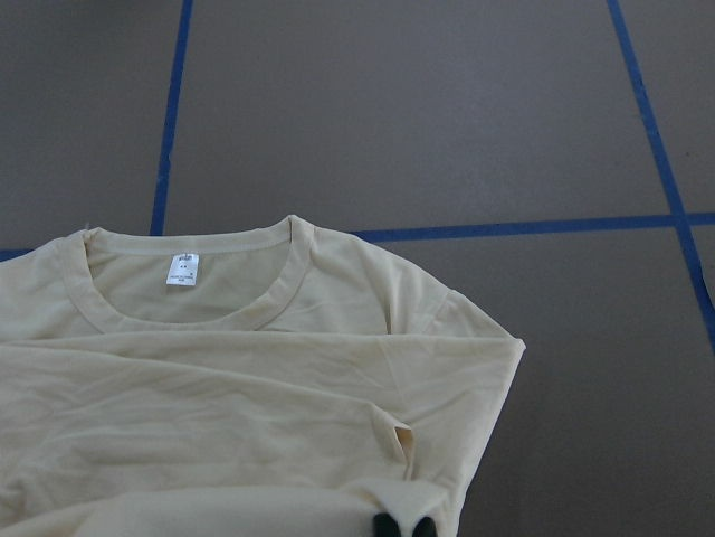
> Depth of the surface at 56,77 from the viewer?
47.2 centimetres
> What's the distance between the surface at 668,434 and the surface at 693,91?
28.3 centimetres
> Find the depth of the surface at 113,45.
48.5 centimetres
> Tell me the distance from the viewpoint to the surface at 679,88.
42.6 centimetres
> Where along the depth axis is the surface at 159,210, counting from the camera?
40.6 centimetres
